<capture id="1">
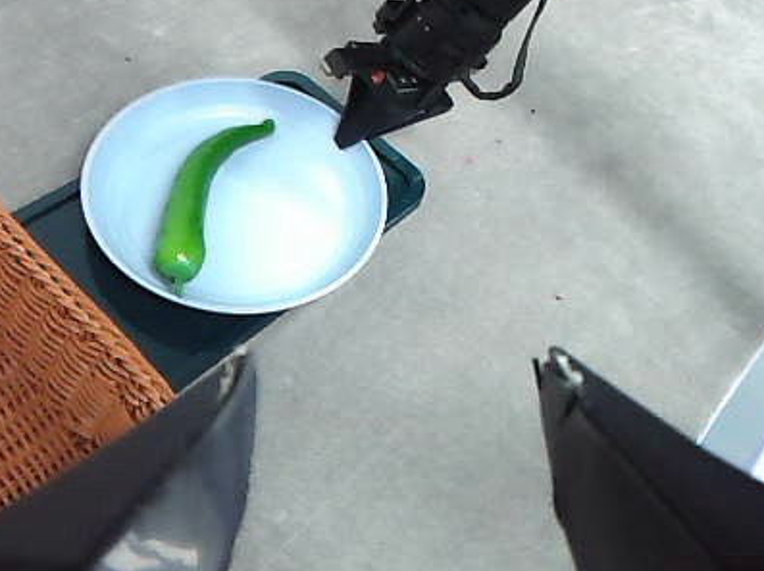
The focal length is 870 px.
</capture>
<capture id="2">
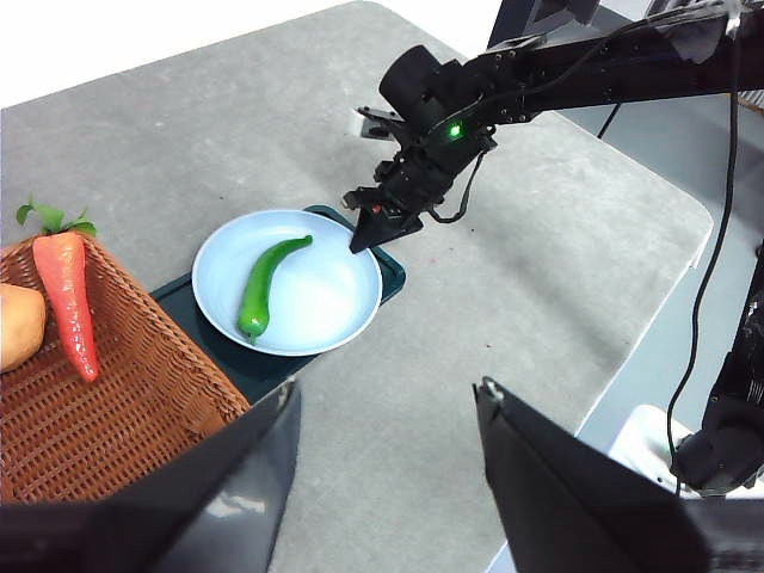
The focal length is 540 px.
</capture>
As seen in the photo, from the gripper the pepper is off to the left.
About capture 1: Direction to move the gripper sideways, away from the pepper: right.
